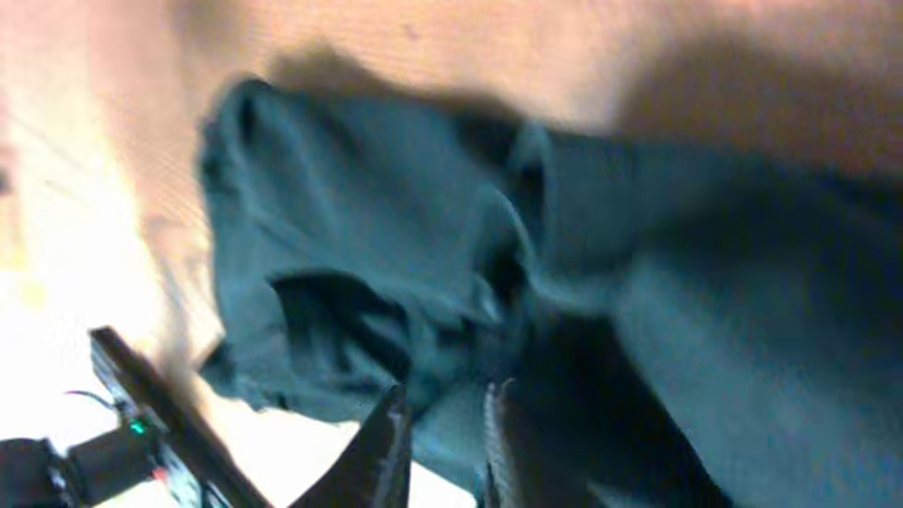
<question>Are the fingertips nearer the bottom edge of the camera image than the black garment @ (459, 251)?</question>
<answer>yes</answer>
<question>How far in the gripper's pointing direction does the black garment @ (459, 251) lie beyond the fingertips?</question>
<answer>roughly 8.4 centimeters</answer>
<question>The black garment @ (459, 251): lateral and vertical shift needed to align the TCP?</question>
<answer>0.4 centimeters right / 0.0 centimeters up</answer>
